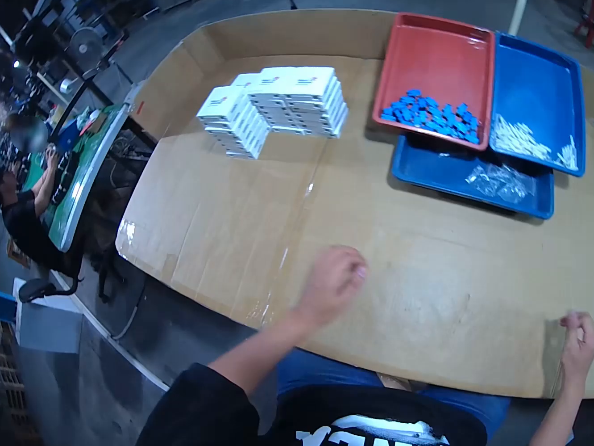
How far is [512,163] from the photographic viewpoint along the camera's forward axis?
451mm

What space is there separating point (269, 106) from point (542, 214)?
622 millimetres

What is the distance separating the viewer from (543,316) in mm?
344

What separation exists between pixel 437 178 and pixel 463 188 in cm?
5.9

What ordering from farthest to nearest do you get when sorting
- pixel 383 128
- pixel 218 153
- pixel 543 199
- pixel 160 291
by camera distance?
1. pixel 160 291
2. pixel 218 153
3. pixel 383 128
4. pixel 543 199

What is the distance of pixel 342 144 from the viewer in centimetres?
60.1

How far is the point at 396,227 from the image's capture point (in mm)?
507

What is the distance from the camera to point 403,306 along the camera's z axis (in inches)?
17.80

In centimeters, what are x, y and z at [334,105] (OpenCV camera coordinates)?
(7.3, -25.2, 55.0)

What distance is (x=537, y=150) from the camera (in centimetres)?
39.0

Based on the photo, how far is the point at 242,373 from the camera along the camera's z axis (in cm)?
37.5

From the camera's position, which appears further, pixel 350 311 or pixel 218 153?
pixel 218 153

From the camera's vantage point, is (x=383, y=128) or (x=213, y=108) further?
(x=383, y=128)

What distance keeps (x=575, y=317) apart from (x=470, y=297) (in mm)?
210

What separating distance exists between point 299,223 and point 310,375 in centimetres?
31.0

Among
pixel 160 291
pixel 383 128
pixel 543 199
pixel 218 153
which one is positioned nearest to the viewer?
pixel 543 199

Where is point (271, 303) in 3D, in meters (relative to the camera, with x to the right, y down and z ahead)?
(-0.055, 0.157, 0.530)

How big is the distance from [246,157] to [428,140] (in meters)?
0.43

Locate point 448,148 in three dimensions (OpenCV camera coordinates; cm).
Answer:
(31.6, -16.2, 50.5)

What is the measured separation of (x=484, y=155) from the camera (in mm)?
486

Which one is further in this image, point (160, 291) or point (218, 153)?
point (160, 291)

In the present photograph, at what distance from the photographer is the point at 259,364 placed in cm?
37.8

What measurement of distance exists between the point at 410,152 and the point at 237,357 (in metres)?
0.51
